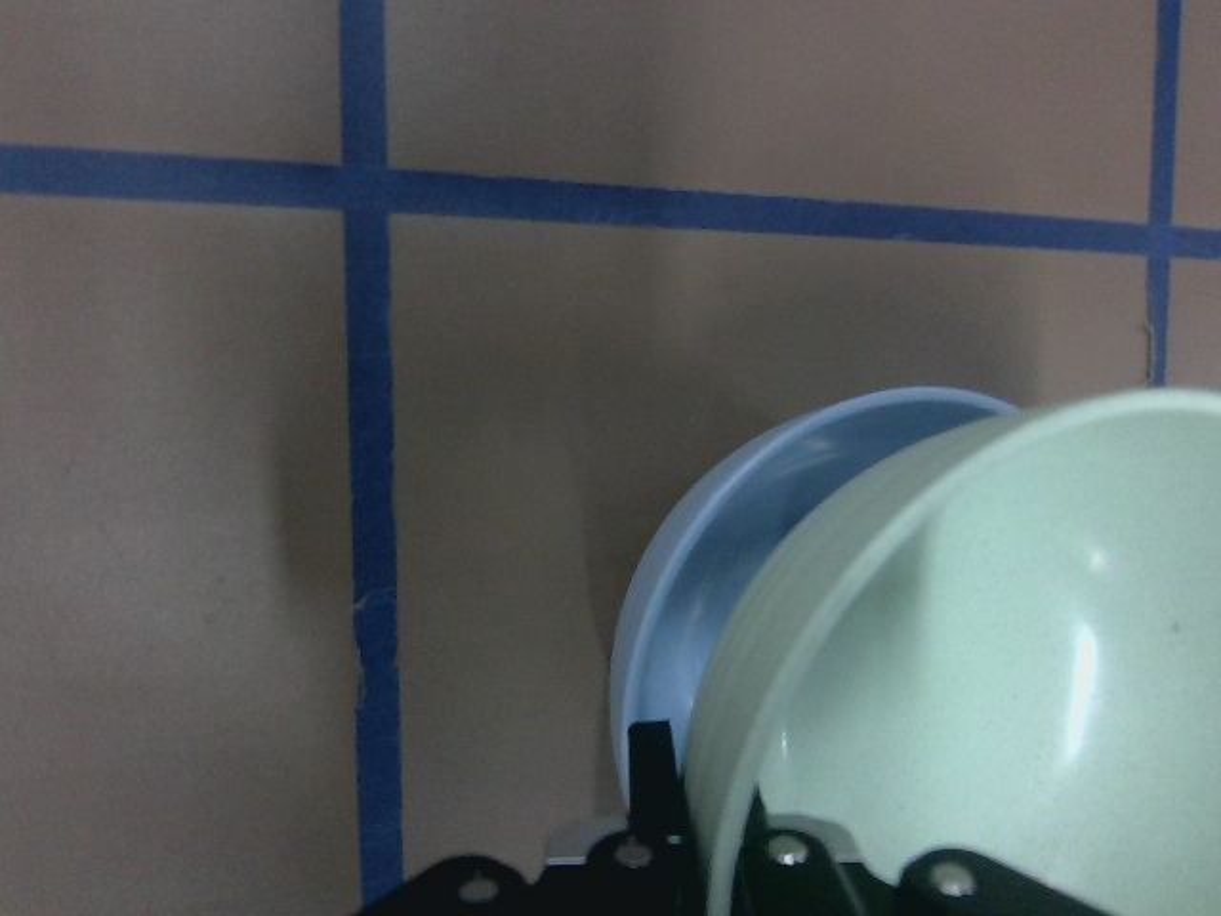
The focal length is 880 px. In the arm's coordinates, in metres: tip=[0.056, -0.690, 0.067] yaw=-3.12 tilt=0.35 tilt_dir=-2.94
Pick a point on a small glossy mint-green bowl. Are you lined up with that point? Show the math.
Small glossy mint-green bowl: at (968, 659)
Where the gripper would land: (577, 676)
Offset right in the image ≈ 0.055 m
Offset up in the image ≈ 0.019 m
Image right, in the arm's axes = (cos(yaw), sin(yaw)) = (cos(-3.12), sin(-3.12)) = (-1.000, -0.022)
Image up, in the arm's axes = (-sin(yaw), cos(yaw)) = (0.022, -1.000)
Move = offset right × image right + offset up × image up = 0.055 × (-1.000, -0.022) + 0.019 × (0.022, -1.000) = (-0.055, -0.020) m
Target = tip + move = (0.056, -0.690) + (-0.055, -0.020) = (0.001, -0.710) m
Length of the move = √((-0.055)² + (-0.020)²) = 0.059 m
Lined up (within 0.02 m)? 0.059 ≥ 0.02, so no
